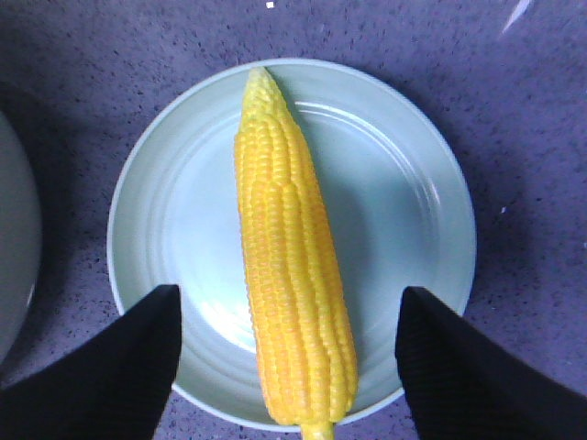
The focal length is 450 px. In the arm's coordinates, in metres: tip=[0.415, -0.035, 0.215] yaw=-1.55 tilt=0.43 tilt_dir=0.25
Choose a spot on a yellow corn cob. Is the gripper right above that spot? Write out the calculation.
Yellow corn cob: pixel (306, 357)
Going straight down, the gripper lands at: (312, 279)
Offset right in the picture ≈ -0.002 m
Offset up in the picture ≈ -0.035 m
Picture right, in the arm's axes = (cos(yaw), sin(yaw)) = (cos(-1.55), sin(-1.55)) = (0.021, -1.000)
Picture up, in the arm's axes = (-sin(yaw), cos(yaw)) = (1.000, 0.021)
Move = offset right × picture right + offset up × picture up = -0.002 × (0.021, -1.000) + (-0.035) × (1.000, 0.021) = (-0.035, 0.001) m
New position = tip + move = (0.415, -0.035) + (-0.035, 0.001) = (0.380, -0.034) m
Distance to move = √((-0.035)² + 0.001²) = 0.035 m
Lined up (within 0.02 m)? 0.035 ≥ 0.02, so no
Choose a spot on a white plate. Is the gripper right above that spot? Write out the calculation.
White plate: pixel (394, 187)
Going straight down, the gripper lands at: (312, 279)
Offset right in the picture ≈ 0.043 m
Offset up in the picture ≈ 0.048 m
Picture right, in the arm's axes = (cos(yaw), sin(yaw)) = (cos(-1.55), sin(-1.55)) = (0.021, -1.000)
Picture up, in the arm's axes = (-sin(yaw), cos(yaw)) = (1.000, 0.021)
Move = offset right × picture right + offset up × picture up = 0.043 × (0.021, -1.000) + 0.048 × (1.000, 0.021) = (0.049, -0.042) m
New position = tip + move = (0.415, -0.035) + (0.049, -0.042) = (0.464, -0.077) m
Distance to move = √(0.049² + (-0.042)²) = 0.065 m
Lined up (within 0.02 m)? 0.065 ≥ 0.02, so no
